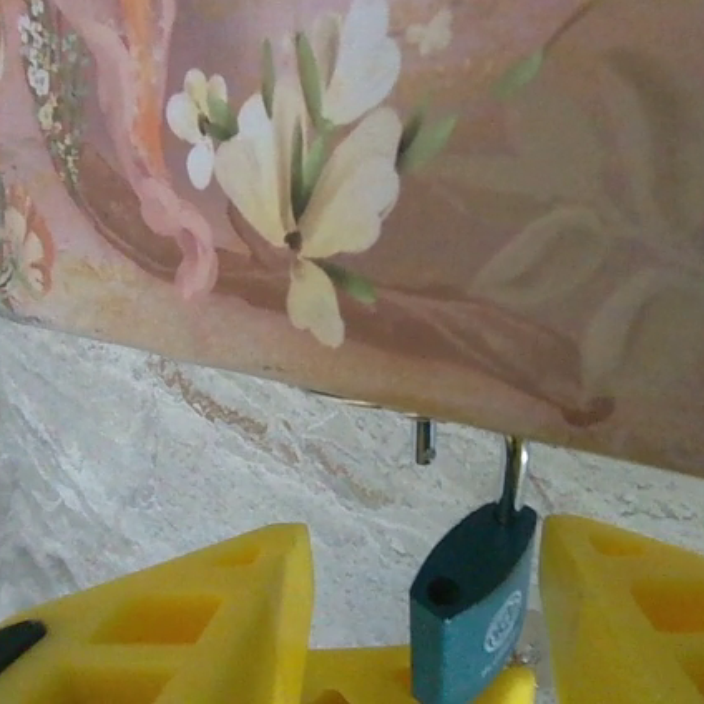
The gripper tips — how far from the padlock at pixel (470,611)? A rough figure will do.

1 centimetre.

